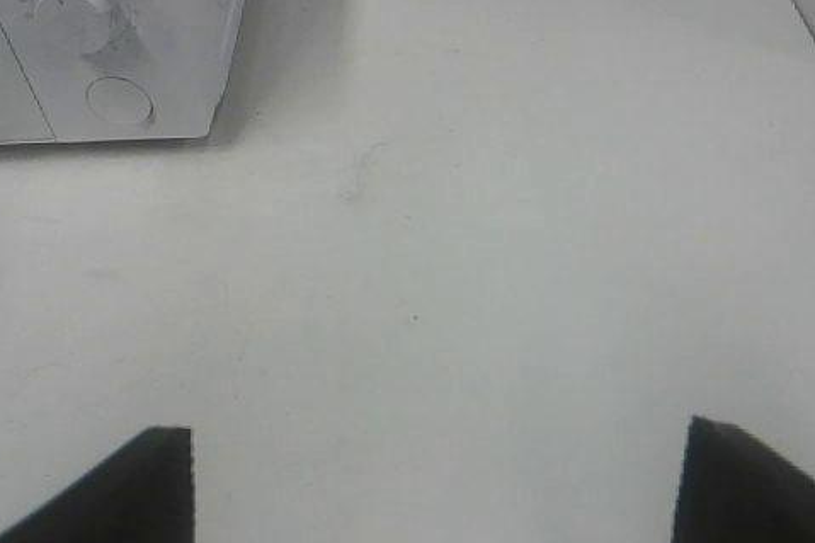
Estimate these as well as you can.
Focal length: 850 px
[INFO] tool tip to the white microwave located at <63, 16> along axis: 35.4 cm.
[INFO] fingertip plane to the round button located at <119, 101>: 39.9 cm.
[INFO] wrist-cam TCP alignment to the white microwave located at <63, 16>: Left: 18.2 cm, then up: 3.5 cm.
